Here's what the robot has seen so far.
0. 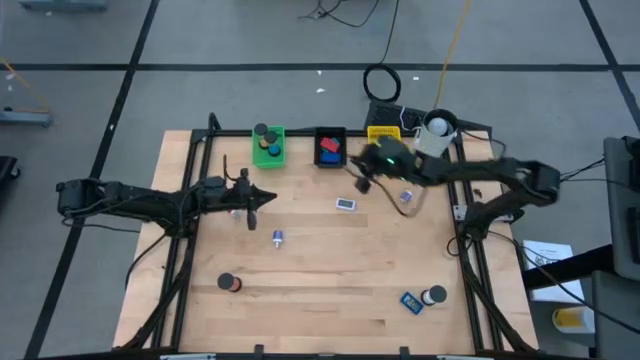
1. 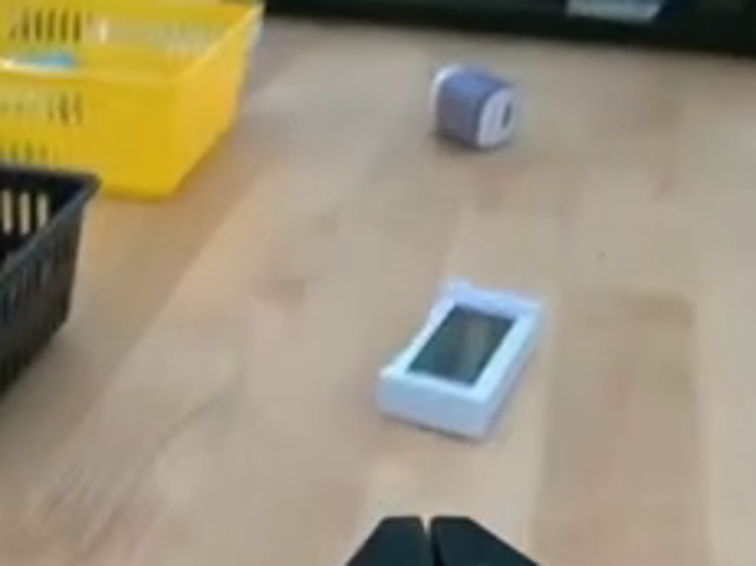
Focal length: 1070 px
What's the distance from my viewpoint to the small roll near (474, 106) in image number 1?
about 494 mm
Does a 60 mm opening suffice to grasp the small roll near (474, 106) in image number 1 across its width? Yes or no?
yes
